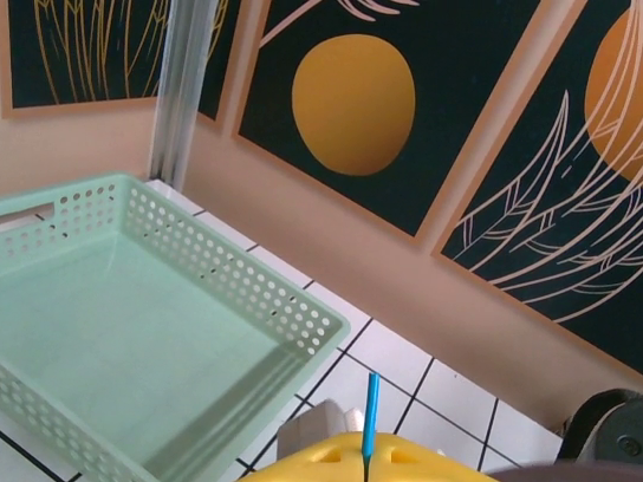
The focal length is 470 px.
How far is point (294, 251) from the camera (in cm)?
74.1
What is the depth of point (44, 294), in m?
0.470
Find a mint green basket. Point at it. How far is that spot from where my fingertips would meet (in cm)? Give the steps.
Where the fingertips would meet: at (366, 456), depth: about 9.4 cm
Mint green basket: at (144, 345), depth: about 47.1 cm
Forward = object depth - fingertip depth = 47.1 - 9.4 = 37.7 cm
Right of the fingertips: about -21.9 cm
Down from the fingertips: about 2.6 cm
Distance = sqrt(forward^2 + right^2 + down^2) = sqrt(37.7^2 + (-21.9)^2 + 2.6^2) = 43.7 cm
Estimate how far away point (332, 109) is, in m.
0.624
